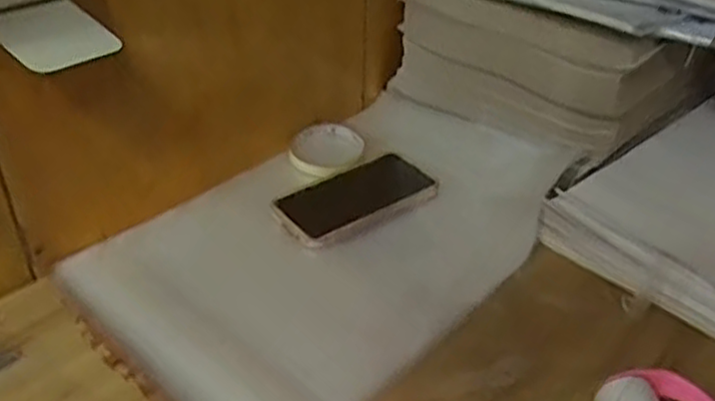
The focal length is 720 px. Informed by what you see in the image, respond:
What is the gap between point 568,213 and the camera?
2.117ft

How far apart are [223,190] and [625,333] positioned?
394mm

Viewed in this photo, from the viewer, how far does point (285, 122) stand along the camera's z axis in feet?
2.52

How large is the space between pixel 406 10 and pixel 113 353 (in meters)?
0.48

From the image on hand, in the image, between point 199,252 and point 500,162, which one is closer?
point 199,252

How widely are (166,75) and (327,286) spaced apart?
231mm

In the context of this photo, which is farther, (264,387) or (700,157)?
(700,157)

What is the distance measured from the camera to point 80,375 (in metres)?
0.53

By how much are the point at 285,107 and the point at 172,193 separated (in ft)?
0.50

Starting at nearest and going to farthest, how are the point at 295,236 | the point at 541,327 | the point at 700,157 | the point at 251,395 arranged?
the point at 251,395 < the point at 541,327 < the point at 295,236 < the point at 700,157

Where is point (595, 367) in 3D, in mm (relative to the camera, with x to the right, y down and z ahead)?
(187, 131, 565)

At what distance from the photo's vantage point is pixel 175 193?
27.28 inches

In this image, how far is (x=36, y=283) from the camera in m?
0.60

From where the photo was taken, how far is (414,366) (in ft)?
1.79

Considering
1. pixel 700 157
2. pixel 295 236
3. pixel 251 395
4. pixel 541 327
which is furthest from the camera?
pixel 700 157

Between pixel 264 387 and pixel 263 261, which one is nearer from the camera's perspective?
pixel 264 387

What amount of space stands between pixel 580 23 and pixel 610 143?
11.9 centimetres

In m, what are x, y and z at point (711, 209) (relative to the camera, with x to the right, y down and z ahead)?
(0.323, 0.009, 0.657)

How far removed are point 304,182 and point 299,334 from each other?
212 millimetres

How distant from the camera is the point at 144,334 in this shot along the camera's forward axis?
561 millimetres

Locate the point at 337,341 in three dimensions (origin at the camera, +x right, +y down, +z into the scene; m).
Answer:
(-0.016, 0.111, 0.566)

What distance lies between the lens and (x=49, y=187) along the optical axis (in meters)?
0.59

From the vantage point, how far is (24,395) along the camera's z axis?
1.684 ft
